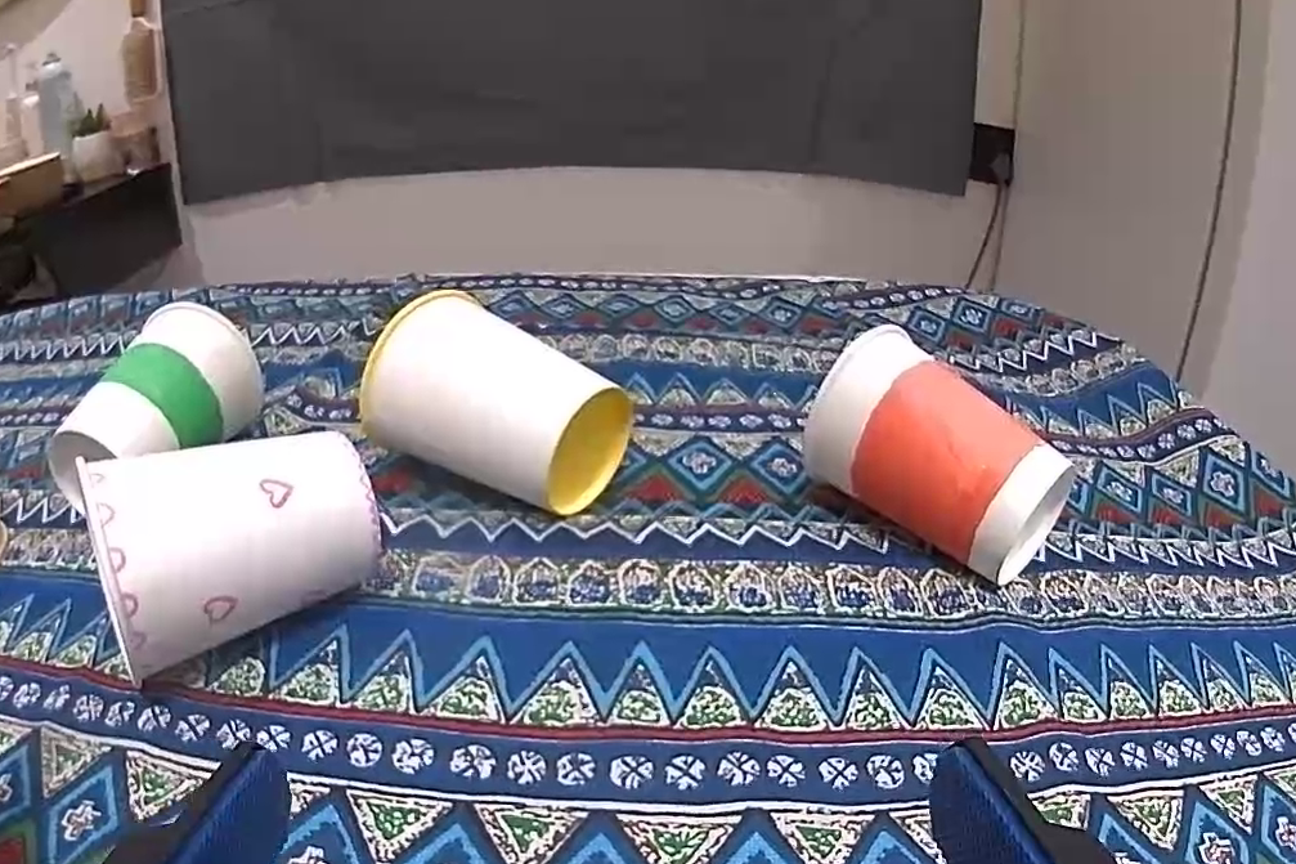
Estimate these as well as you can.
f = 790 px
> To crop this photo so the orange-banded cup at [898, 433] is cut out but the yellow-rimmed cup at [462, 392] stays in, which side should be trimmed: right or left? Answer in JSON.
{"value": "right"}
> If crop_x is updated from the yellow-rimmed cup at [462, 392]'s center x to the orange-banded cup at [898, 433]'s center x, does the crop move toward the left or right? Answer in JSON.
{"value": "right"}
